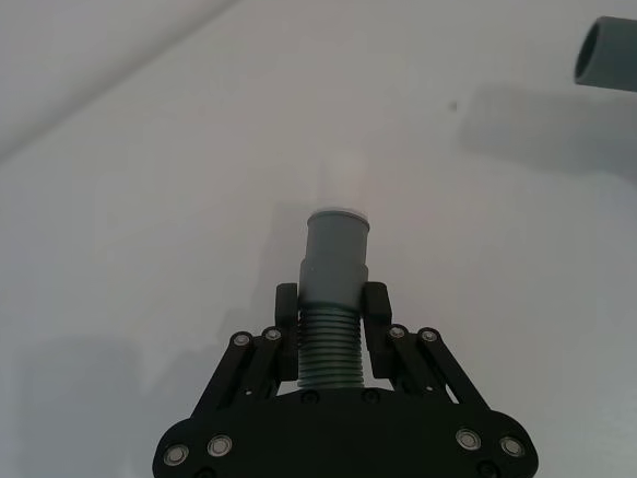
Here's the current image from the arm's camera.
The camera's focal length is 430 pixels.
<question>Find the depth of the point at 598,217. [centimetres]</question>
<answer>17.7 centimetres</answer>
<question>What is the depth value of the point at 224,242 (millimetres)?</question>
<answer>168 millimetres</answer>
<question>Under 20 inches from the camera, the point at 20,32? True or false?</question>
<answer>true</answer>
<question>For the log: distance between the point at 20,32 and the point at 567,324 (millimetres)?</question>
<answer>277 millimetres</answer>
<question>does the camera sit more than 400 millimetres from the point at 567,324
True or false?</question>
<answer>false</answer>
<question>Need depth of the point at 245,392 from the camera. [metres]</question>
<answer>0.117 metres</answer>
